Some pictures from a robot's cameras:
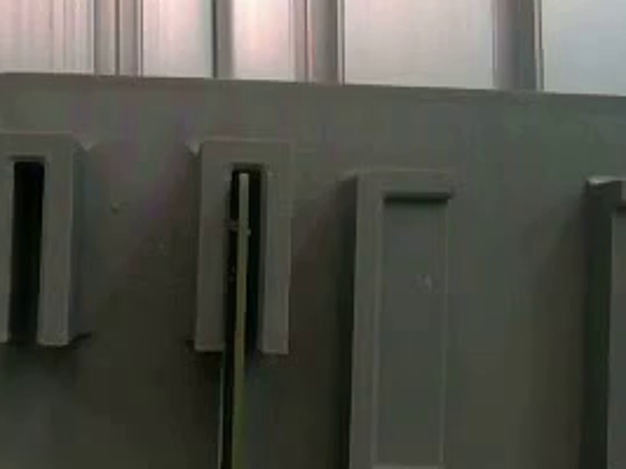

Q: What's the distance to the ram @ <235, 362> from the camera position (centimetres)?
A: 15.3 cm
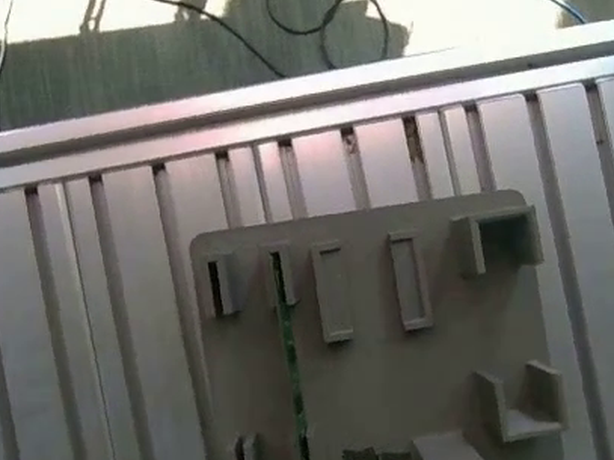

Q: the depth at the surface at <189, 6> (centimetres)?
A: 124.9 cm
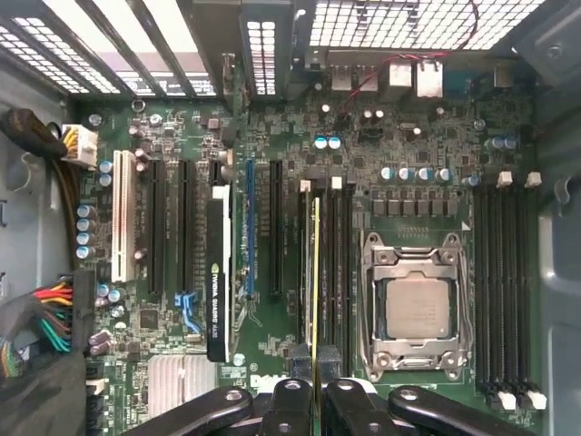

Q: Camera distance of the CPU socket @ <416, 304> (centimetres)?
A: 24.3 cm
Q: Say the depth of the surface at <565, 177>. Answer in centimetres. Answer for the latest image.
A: 23.2 cm
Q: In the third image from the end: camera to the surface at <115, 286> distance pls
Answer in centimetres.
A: 17.1 cm
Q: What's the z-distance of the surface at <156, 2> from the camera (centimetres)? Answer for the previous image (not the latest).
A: 125.1 cm
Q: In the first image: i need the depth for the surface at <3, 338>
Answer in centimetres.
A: 14.7 cm
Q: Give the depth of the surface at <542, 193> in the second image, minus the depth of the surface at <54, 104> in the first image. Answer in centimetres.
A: 20.0 cm
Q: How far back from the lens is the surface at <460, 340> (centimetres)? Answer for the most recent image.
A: 24.7 cm
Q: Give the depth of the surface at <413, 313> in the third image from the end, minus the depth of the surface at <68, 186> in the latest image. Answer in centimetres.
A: -6.3 cm
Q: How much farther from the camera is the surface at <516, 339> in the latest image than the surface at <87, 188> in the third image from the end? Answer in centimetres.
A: 8.0 cm
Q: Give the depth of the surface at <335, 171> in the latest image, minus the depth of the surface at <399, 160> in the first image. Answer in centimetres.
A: 7.0 cm
